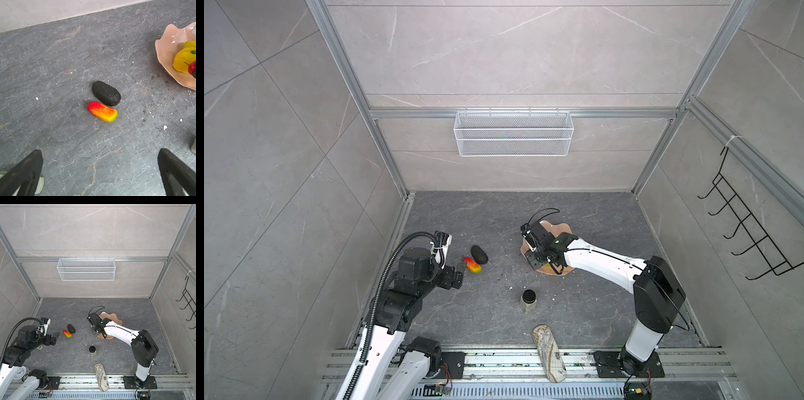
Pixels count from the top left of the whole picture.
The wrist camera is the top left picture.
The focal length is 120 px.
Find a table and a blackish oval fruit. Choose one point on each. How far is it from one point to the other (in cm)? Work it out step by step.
Table: pixel (40, 61), depth ≈ 43.2 cm
Blackish oval fruit: pixel (106, 95), depth ≈ 32.4 cm
Gap across the image ≈ 25.7 cm
Depth gap = 43.2 − 32.4 = 10.8 cm
Distance = √(gap across the image² + depth gap²) = √(25.7² + 10.8²) = 27.9 cm
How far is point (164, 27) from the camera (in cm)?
49.5
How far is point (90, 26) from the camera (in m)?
0.51
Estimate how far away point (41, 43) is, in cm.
47.1
